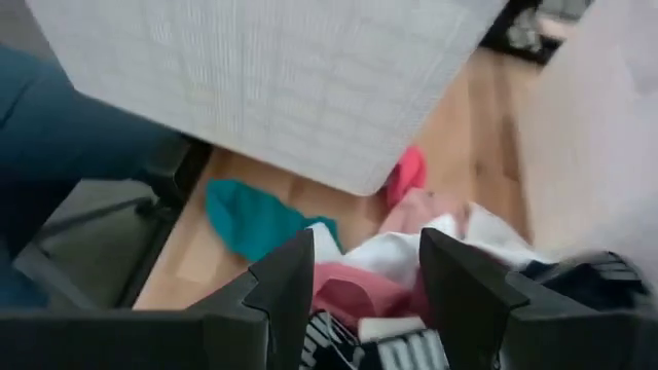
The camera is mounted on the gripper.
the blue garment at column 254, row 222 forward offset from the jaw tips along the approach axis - 19.6 cm
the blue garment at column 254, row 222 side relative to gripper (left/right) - Left
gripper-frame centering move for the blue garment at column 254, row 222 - Left by 8.8 cm, down by 9.1 cm
